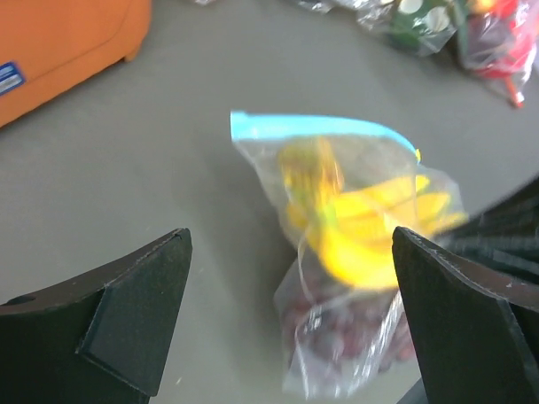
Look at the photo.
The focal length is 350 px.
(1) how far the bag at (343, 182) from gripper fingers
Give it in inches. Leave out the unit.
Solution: 4.7
